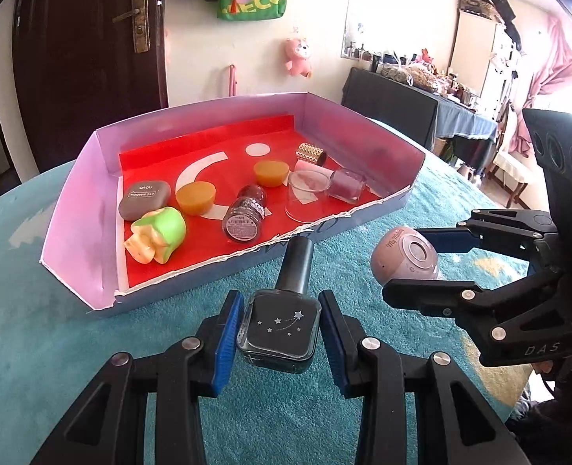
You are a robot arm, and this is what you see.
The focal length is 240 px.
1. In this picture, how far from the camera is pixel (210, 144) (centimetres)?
29.5 cm
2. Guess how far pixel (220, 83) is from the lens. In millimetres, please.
1028 mm
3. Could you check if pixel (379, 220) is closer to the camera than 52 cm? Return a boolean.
true
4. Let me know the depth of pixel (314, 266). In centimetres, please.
18.2 cm
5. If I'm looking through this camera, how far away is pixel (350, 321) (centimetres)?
9.3 cm
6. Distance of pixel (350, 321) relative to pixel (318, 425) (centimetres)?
7.0 cm
